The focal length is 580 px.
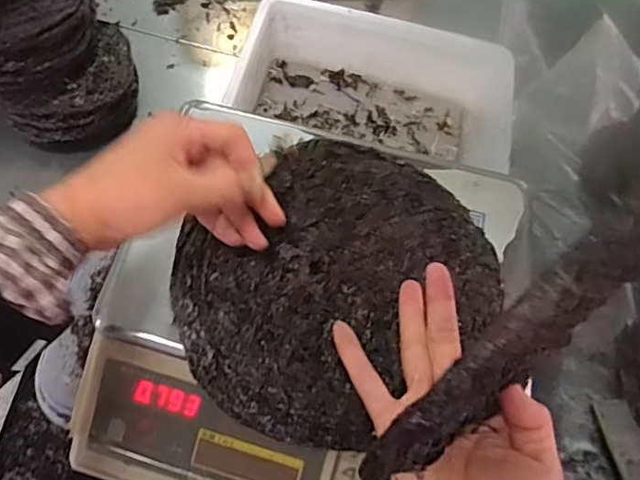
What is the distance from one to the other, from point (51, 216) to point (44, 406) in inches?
11.79

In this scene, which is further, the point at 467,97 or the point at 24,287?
the point at 467,97

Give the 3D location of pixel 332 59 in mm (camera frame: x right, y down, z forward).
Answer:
(18, -281, 890)

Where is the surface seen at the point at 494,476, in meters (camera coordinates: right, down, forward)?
(0.087, 0.121, 0.340)

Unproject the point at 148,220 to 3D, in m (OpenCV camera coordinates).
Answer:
(-0.098, -0.011, 0.320)

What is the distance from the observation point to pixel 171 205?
0.321 meters

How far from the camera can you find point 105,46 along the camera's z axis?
2.566 feet

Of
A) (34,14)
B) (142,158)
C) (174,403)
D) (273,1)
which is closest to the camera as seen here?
(142,158)

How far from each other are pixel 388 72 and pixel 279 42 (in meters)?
0.173

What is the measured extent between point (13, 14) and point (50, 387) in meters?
0.482

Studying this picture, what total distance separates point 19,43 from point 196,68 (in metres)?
0.283

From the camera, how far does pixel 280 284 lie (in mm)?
398

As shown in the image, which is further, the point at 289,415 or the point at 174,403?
the point at 174,403

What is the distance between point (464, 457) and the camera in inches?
13.98

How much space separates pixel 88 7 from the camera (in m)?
0.744

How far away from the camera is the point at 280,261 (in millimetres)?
403

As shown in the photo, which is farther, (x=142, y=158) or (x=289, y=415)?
(x=289, y=415)

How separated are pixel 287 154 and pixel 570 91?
49.9 cm

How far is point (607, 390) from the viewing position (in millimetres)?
598

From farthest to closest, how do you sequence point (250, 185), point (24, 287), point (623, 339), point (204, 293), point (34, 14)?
point (34, 14) > point (623, 339) > point (204, 293) > point (250, 185) > point (24, 287)

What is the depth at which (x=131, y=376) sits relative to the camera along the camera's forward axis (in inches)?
18.08

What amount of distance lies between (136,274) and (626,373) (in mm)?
444

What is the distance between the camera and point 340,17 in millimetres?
855
